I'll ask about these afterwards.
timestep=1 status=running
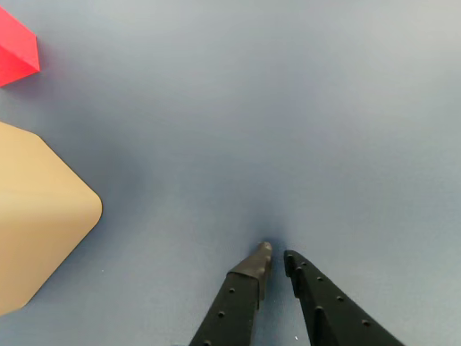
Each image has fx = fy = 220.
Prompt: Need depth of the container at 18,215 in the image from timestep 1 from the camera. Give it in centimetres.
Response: 9.4 cm

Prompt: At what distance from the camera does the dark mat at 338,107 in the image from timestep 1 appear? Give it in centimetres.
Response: 13.1 cm

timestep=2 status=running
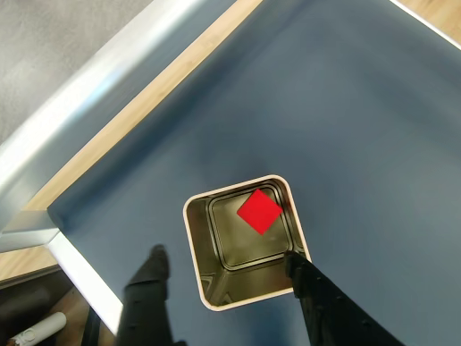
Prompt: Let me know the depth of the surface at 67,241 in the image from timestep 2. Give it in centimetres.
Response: 22.7 cm

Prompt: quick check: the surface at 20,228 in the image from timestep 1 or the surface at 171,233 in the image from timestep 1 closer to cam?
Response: the surface at 20,228 in the image from timestep 1

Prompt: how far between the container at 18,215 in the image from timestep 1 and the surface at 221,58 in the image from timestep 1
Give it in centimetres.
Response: 13.3 cm

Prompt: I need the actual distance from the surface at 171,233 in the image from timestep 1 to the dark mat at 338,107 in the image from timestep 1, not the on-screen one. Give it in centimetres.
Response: 12.8 cm

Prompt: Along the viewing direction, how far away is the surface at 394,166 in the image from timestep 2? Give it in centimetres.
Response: 19.0 cm

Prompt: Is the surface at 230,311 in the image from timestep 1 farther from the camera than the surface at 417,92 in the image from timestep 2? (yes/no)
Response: no

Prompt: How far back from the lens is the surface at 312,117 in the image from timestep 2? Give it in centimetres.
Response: 19.7 cm

